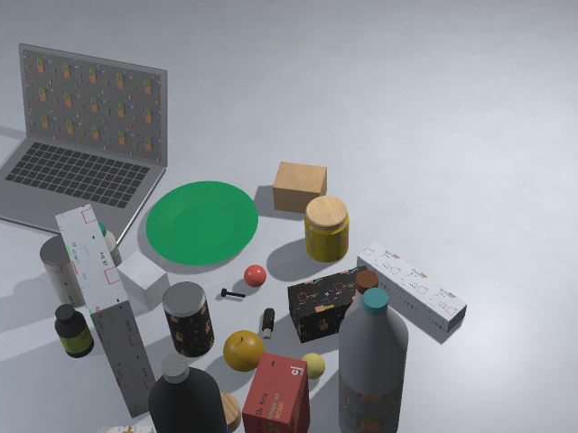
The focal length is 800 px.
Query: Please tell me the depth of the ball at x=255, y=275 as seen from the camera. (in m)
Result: 1.33m
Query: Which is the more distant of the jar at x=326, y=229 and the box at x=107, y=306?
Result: the jar
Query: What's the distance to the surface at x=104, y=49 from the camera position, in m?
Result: 1.84m
